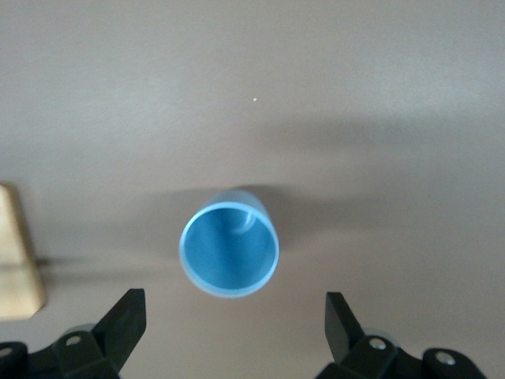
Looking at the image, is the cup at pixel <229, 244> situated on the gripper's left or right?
That's left.
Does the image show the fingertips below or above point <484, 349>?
In the image, the fingertips are above point <484, 349>.
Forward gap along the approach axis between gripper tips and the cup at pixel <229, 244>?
Around 160 mm to go.
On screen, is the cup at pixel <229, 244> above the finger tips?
Yes.
